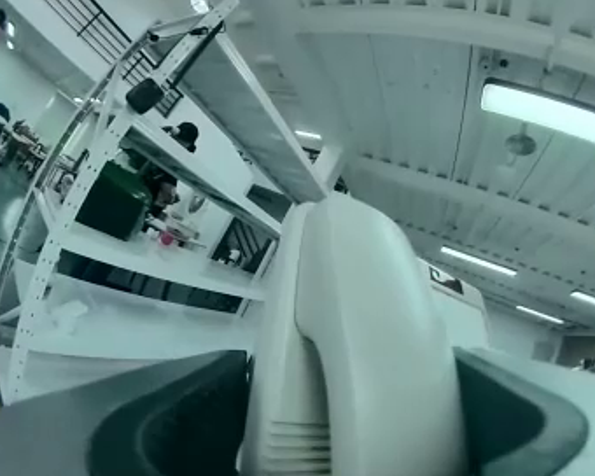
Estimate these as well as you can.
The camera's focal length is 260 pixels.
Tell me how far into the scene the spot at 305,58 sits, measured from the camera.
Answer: 182.9 cm or so.
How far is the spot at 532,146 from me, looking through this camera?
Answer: Maybe 115.5 cm.
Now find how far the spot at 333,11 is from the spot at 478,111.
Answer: Approximately 131.2 cm.
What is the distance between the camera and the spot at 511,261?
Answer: About 368.1 cm from the camera.
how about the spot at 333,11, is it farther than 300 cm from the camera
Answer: no
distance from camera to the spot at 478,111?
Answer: Its depth is about 158.6 cm.
